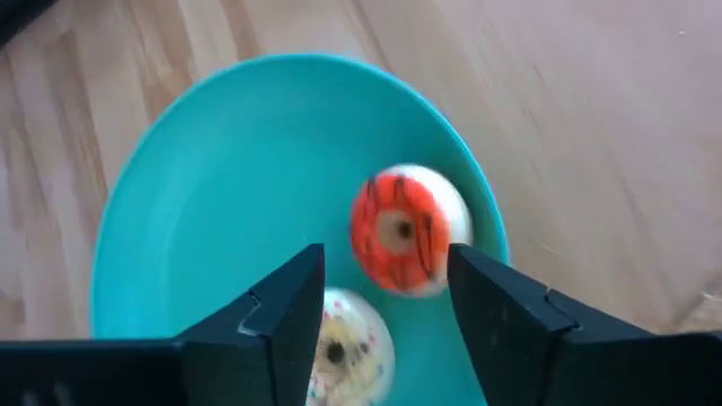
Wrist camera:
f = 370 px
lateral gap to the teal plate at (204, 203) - 3.6in left.
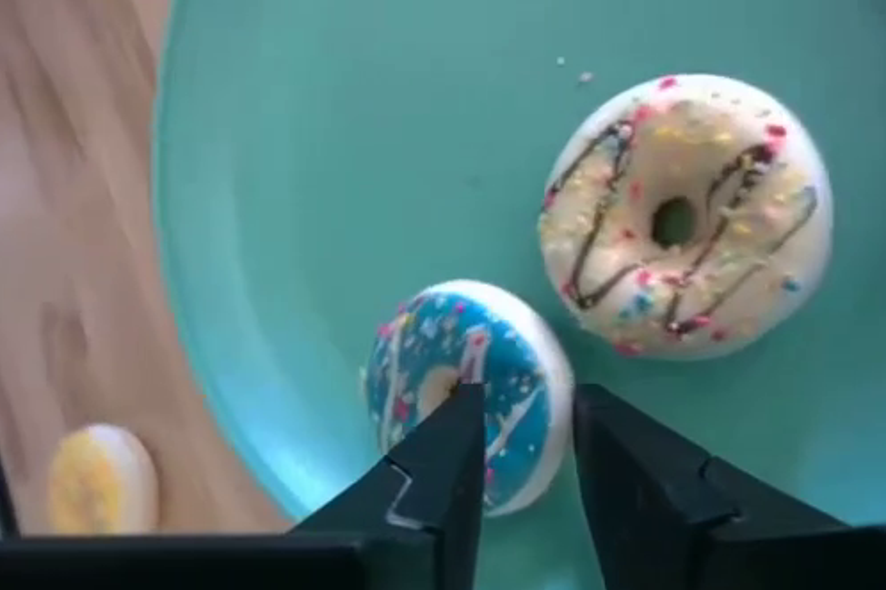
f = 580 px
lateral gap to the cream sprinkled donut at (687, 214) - 0.9in right.
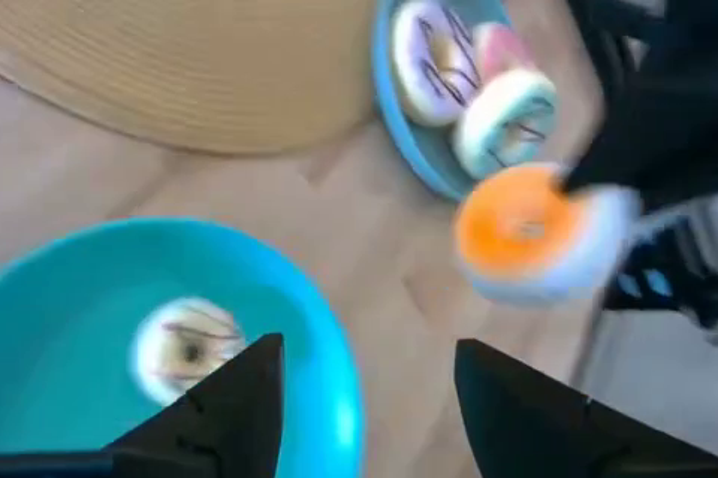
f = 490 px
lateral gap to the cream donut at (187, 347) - 2.9in left.
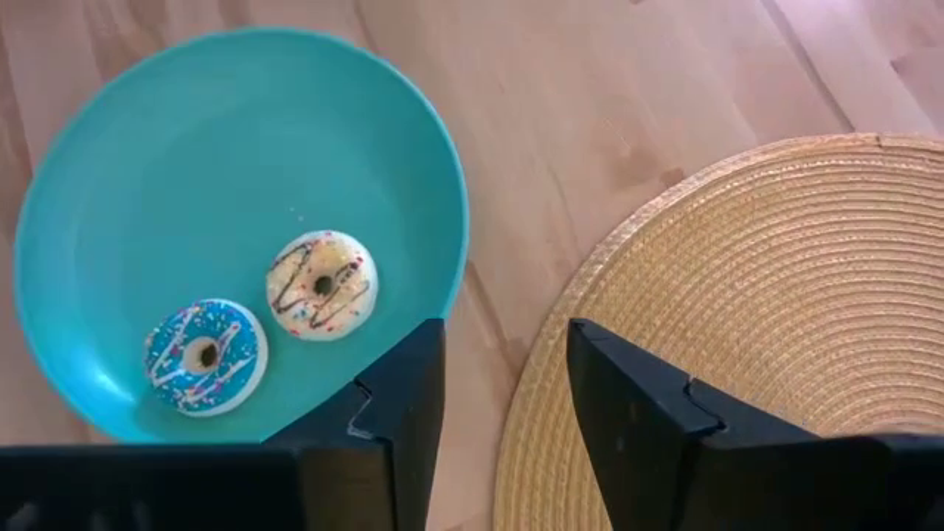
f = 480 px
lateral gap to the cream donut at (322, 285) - 2.9in left.
